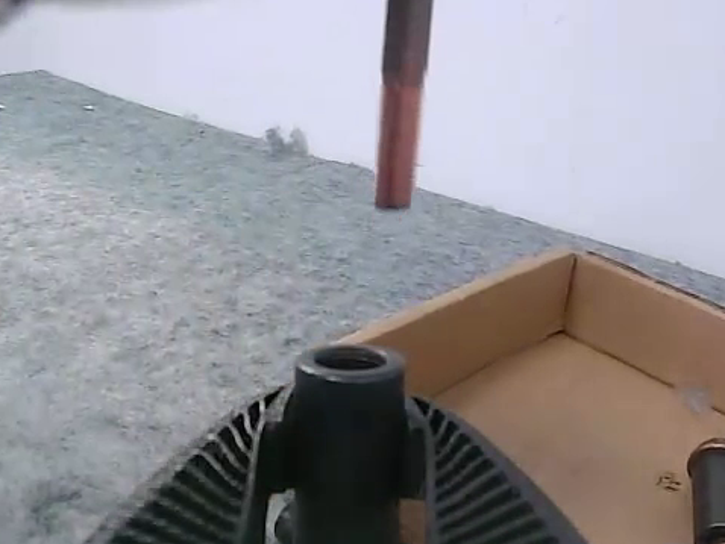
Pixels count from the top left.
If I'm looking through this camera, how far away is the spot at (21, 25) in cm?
64.0cm
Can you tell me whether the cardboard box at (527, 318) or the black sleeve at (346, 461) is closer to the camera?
the black sleeve
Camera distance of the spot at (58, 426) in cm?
23.0cm
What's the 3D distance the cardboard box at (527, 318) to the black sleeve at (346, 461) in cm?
18.7cm
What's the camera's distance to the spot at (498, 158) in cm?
44.6cm
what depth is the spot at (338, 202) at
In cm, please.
43.8cm
